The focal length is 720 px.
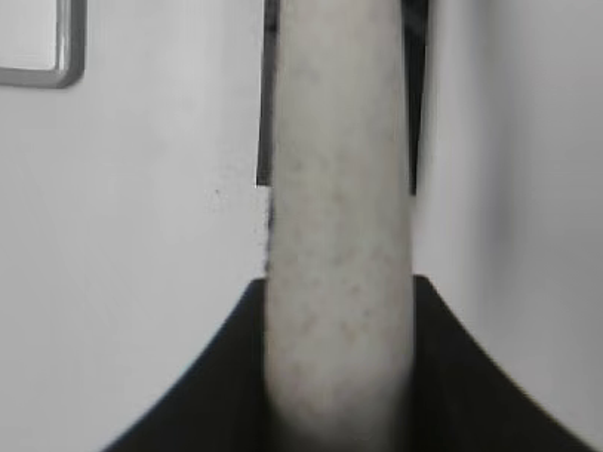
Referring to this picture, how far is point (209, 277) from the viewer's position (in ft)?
1.223

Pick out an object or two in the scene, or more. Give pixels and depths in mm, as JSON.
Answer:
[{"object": "board", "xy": [20, 73], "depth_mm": 356}]

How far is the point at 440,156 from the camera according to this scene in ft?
1.159

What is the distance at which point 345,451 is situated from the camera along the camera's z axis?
88 millimetres

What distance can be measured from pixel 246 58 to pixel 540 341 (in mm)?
204

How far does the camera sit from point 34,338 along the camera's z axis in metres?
0.385

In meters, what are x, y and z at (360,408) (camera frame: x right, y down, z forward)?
(0.007, 0.022, 0.088)

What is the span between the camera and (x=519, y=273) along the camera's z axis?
36.1 centimetres

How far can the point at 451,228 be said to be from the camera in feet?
1.179

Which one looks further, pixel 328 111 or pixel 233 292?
pixel 233 292

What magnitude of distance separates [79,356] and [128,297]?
4.0cm

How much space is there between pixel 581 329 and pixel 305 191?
1.026ft

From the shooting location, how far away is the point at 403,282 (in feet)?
0.306

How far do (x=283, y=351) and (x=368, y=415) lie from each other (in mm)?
13

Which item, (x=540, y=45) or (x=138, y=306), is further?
(x=138, y=306)

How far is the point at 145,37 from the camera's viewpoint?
0.354 meters

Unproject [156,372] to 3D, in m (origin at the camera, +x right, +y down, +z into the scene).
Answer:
(-0.074, 0.075, 0.384)

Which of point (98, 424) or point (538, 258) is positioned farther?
point (98, 424)
